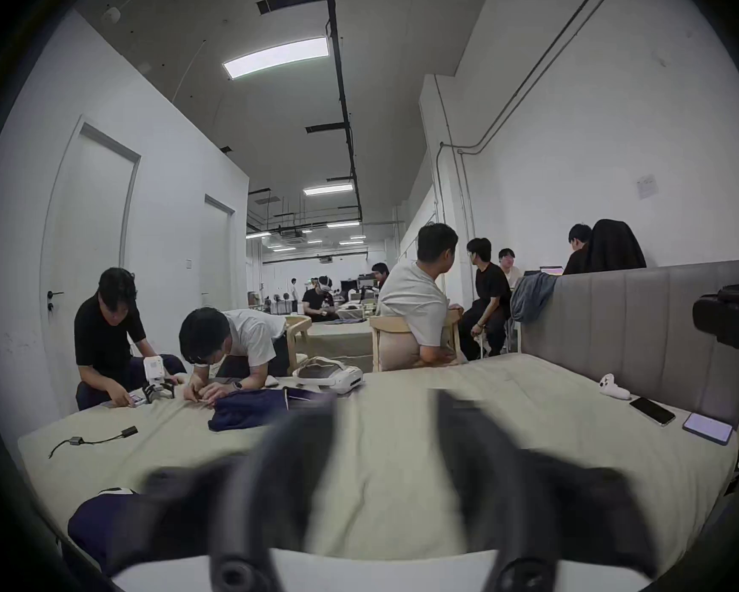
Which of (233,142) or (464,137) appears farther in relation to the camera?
(233,142)

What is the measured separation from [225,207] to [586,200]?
14.830 feet

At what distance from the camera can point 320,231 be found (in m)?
7.505

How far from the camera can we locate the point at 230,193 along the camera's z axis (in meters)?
3.178

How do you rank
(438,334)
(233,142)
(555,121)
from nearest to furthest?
(438,334) → (555,121) → (233,142)

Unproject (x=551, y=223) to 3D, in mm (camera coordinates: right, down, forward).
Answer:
(2045, -826, 2147)

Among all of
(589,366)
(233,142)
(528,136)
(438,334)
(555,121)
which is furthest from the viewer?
(233,142)

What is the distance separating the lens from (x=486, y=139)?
10.490ft

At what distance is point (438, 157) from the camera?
4021 millimetres

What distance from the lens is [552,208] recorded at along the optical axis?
2.069 meters

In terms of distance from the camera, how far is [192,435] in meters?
0.516

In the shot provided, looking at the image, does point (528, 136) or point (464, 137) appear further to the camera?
point (464, 137)

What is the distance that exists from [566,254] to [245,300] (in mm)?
4536

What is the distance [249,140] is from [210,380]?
6.458m

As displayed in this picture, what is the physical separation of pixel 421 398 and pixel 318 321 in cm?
278.4

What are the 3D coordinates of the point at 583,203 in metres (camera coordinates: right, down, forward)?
(2.027, -0.888, 1.580)

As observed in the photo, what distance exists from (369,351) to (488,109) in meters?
4.052

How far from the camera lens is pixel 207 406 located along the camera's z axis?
2.393 ft

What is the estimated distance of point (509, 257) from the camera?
2.846 m

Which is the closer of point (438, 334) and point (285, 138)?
point (438, 334)

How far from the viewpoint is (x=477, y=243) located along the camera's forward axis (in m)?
2.130

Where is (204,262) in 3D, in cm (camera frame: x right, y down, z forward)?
(-218.8, -43.6, 272.2)

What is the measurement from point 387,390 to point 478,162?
169.04 inches
